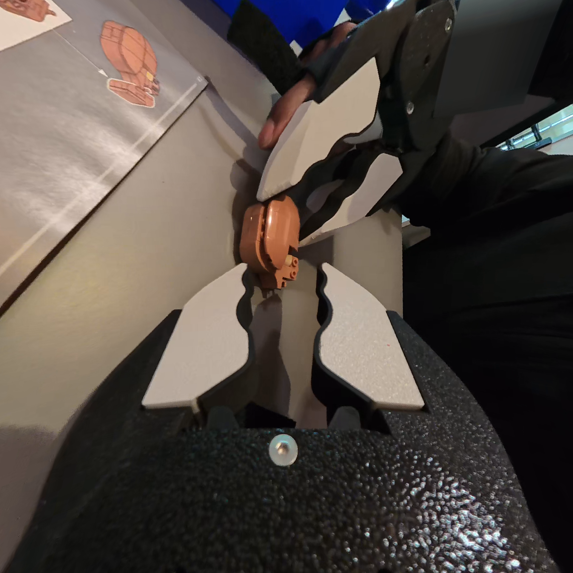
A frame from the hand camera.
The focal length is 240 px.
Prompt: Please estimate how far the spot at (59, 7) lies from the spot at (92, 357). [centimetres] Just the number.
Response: 16.5

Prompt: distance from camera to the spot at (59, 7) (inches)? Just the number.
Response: 4.5

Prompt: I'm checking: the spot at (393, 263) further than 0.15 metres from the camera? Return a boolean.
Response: true

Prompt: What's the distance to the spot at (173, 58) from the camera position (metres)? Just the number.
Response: 0.152

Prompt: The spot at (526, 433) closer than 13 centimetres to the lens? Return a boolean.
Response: false

